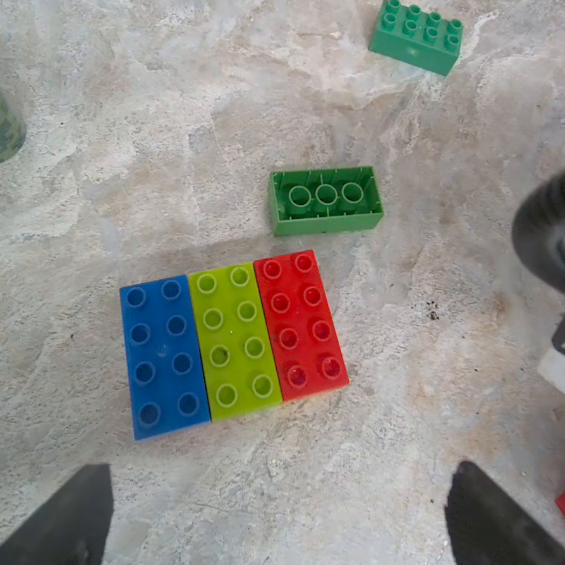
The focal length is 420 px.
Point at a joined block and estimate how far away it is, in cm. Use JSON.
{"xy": [239, 364], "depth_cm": 18.6}
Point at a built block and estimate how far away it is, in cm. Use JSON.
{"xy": [303, 332], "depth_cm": 19.6}
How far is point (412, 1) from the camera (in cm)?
34.6
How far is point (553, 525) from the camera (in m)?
0.211
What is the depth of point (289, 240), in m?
0.253
